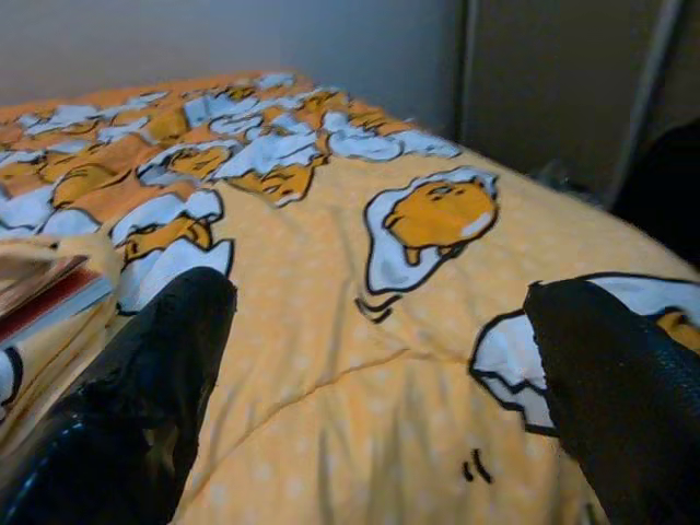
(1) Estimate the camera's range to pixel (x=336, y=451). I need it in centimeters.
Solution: Approximately 26.7 cm.
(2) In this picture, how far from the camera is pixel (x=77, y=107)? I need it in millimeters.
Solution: Approximately 1069 mm.
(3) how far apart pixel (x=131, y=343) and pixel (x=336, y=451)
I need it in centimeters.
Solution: Approximately 22.4 cm.
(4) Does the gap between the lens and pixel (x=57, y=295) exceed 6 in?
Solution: Yes.
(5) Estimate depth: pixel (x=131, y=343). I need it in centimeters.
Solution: Approximately 6.8 cm.
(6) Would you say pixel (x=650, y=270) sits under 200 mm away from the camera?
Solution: No.
